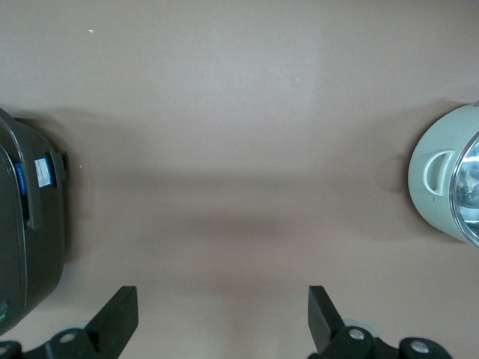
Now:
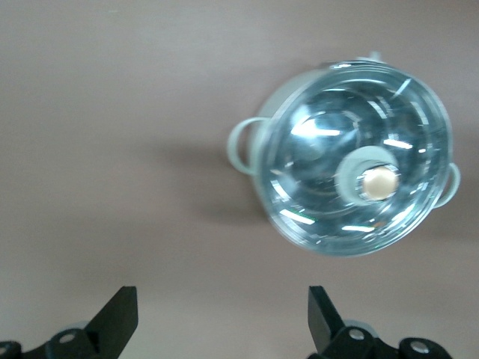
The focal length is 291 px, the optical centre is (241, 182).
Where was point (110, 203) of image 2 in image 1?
[288, 229]
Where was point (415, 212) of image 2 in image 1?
out of view
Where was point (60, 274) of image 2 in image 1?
[244, 293]
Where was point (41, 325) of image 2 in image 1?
[225, 339]
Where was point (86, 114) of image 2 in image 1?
[273, 159]
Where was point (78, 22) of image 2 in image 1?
[271, 90]
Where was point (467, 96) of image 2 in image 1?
out of view
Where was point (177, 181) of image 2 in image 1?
[344, 206]
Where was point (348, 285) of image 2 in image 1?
out of view
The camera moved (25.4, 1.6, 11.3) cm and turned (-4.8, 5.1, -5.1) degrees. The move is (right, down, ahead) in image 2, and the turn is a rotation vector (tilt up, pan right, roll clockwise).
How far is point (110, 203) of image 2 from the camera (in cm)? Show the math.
Match in image 1: (288, 229)
Lens distortion: small
Corrected for the turn = (288, 229) rotated by (4.8, -5.1, 5.1) degrees = (258, 207)
Parallax in x = 258 - 110 = 148 px
Pixels from centre = 258 - 241 = 17 px
Depth = (focal length * move right - pixels from centre * move ahead) / parallax = (291 * 25.4 - 17 * 11.3) / 148 = (7391.4 - 192.1) / 148 = 7199.3 / 148 = 48.6 cm
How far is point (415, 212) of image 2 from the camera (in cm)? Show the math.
Match in image 1: out of view, so can't triangulate
Estimated depth ≈ 37.2 cm
